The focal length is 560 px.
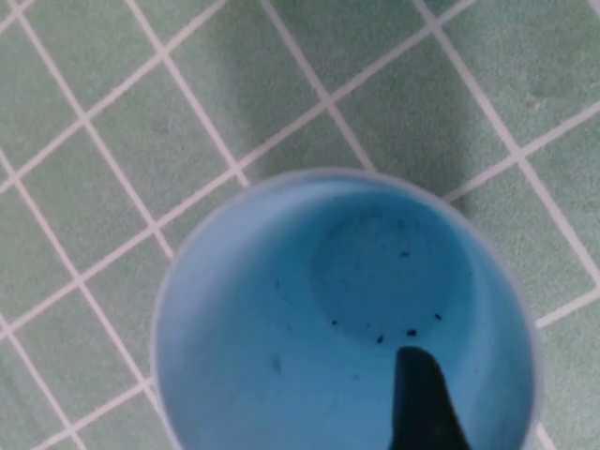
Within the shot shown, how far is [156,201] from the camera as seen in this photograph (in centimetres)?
22.3

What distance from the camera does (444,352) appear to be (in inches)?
7.36

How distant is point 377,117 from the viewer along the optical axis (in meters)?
0.198

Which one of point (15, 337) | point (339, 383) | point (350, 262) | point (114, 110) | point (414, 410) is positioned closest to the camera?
point (414, 410)

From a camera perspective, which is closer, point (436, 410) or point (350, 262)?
point (436, 410)

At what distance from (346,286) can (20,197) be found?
0.142 meters

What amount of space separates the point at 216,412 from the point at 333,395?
45 mm

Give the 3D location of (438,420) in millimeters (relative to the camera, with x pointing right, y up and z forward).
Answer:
(21, -27, 82)

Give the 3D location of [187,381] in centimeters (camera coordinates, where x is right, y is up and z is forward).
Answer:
(-2.6, -3.6, 13.8)

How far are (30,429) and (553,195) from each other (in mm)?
236

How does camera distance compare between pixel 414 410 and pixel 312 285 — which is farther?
pixel 312 285

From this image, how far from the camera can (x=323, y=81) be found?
0.201m

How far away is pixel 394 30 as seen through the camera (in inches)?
7.55

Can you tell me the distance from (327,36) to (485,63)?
5.4 centimetres

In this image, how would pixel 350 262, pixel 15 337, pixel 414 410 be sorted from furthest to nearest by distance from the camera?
pixel 15 337 → pixel 350 262 → pixel 414 410

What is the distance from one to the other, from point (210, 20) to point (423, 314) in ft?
0.428

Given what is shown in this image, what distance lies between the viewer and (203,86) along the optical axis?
212 mm

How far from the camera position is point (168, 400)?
0.432 ft

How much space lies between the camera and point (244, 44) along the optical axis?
206 mm

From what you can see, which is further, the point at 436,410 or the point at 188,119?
the point at 188,119

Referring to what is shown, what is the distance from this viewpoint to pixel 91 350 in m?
0.240

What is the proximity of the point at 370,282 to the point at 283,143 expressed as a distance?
0.195 feet

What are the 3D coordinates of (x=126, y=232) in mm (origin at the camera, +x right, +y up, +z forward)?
(-67, 0, 229)
